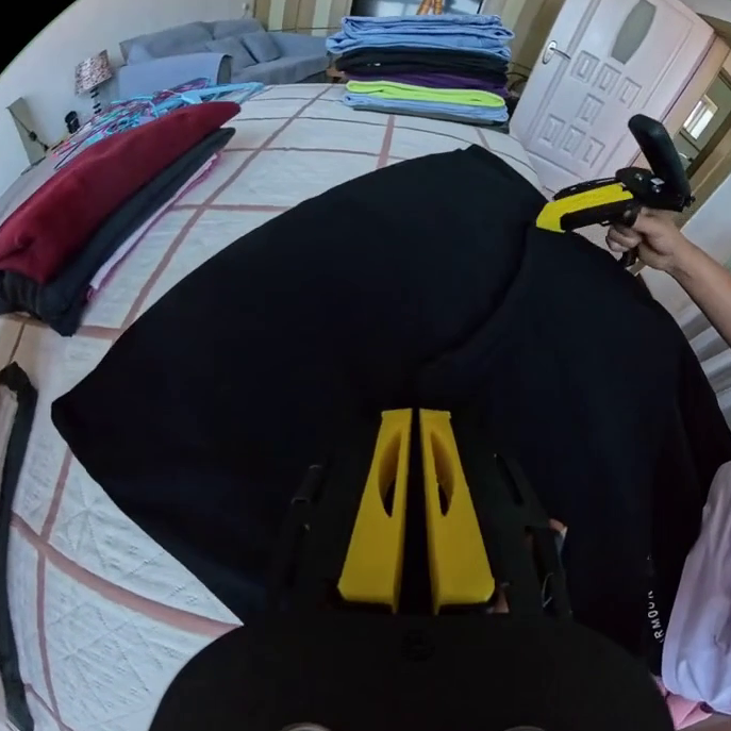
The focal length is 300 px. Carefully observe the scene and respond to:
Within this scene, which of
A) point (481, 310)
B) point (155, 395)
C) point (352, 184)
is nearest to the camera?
point (155, 395)

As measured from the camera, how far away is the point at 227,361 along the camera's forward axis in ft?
0.792

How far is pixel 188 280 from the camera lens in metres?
0.289

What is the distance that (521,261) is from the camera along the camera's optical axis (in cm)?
33.9

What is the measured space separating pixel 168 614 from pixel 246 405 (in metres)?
0.170

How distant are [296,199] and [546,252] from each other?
0.344 meters

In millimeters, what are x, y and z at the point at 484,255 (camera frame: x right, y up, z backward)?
(139, 136, -333)

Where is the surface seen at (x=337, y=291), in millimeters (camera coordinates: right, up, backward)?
(-27, 71, -285)

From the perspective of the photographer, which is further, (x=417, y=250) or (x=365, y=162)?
(x=365, y=162)

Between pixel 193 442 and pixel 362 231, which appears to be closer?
pixel 193 442

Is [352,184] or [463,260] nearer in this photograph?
[463,260]

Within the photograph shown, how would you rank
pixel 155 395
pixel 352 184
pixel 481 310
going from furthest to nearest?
1. pixel 352 184
2. pixel 481 310
3. pixel 155 395

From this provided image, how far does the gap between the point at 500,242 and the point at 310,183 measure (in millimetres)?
278

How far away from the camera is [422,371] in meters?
0.243

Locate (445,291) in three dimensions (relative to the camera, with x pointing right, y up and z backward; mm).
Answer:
(79, 78, -295)

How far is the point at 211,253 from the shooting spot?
0.312 metres

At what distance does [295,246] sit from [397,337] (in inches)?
6.33

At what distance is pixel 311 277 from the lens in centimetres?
29.3

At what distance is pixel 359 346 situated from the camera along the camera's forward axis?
0.833ft

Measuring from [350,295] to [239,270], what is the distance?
12.2 centimetres

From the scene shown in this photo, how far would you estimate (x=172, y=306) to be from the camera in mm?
271

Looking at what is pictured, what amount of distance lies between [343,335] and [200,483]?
16.3cm

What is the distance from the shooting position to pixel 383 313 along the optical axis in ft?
0.899
